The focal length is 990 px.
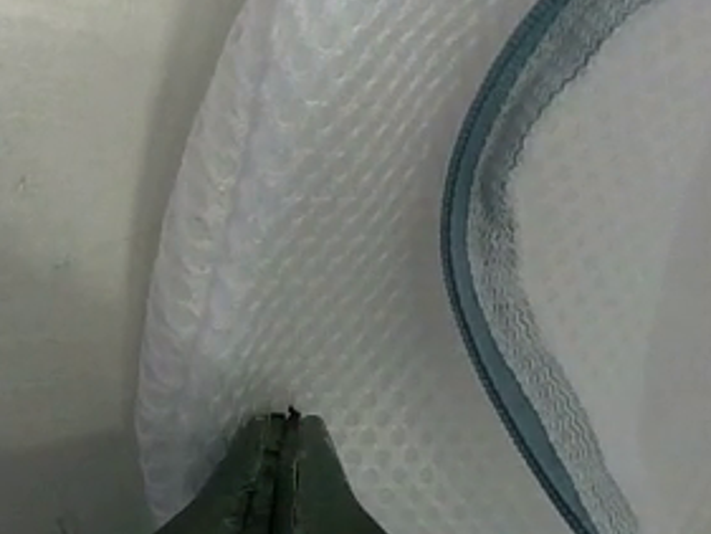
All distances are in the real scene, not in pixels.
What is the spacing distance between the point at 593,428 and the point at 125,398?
0.279 ft

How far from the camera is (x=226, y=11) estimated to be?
132 mm

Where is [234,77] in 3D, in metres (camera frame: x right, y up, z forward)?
(-0.016, 0.025, 0.128)

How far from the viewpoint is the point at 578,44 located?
153mm

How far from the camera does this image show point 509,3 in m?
0.14

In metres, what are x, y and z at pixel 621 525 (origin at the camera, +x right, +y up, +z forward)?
(0.050, -0.048, 0.184)

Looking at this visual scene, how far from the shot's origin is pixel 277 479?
0.12 m

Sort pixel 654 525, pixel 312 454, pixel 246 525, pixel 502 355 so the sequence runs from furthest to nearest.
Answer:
pixel 654 525, pixel 502 355, pixel 312 454, pixel 246 525

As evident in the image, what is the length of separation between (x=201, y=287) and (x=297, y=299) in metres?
0.01

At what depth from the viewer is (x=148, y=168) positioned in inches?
5.12

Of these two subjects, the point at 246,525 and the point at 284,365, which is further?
the point at 284,365

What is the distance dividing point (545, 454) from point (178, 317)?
0.07 meters

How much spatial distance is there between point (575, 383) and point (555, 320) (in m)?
0.01

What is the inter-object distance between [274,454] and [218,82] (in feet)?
0.16

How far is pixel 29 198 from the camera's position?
12.1cm

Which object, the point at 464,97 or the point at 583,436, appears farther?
the point at 583,436

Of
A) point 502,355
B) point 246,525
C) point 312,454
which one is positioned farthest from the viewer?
point 502,355

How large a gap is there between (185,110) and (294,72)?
0.02 meters

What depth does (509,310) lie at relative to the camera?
0.521ft

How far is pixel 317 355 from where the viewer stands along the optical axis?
0.14 metres

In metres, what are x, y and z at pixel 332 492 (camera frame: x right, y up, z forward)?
(-0.003, -0.025, 0.111)

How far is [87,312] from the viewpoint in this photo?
0.422ft

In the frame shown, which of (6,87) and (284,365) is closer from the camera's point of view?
(6,87)
